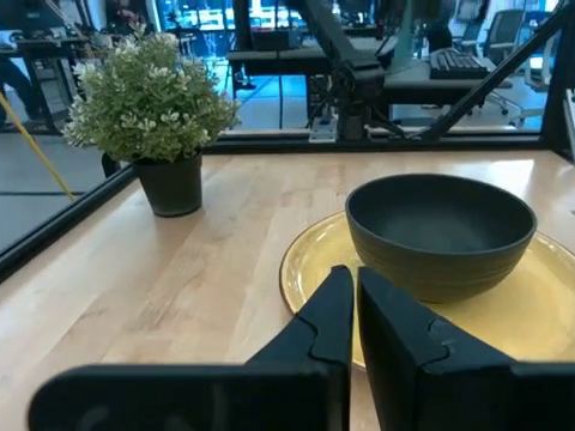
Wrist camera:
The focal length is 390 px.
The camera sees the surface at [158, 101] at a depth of 427 mm.
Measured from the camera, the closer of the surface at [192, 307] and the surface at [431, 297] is the surface at [431, 297].
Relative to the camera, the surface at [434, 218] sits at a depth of 385 mm.
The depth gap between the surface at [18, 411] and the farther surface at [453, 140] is 431 mm.
